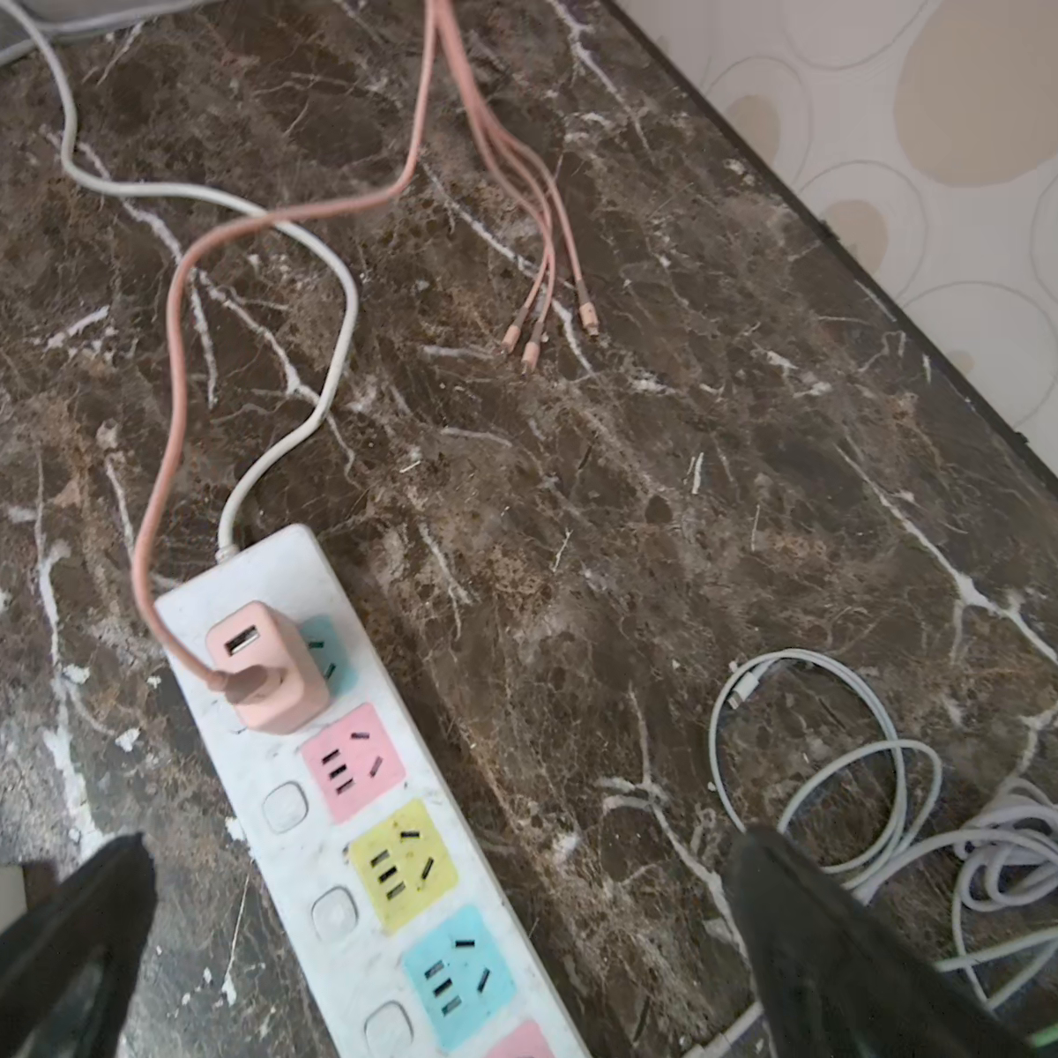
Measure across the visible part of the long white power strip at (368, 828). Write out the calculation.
Physical span ≈ 7.9 cm
Endpoints: (265, 884), (447, 787)
Span in the image = √((447 − 265)² + (884 − 787)²) = 206 px
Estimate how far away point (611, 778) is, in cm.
28.2
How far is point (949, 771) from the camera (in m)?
0.298
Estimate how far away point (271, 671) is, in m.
0.197
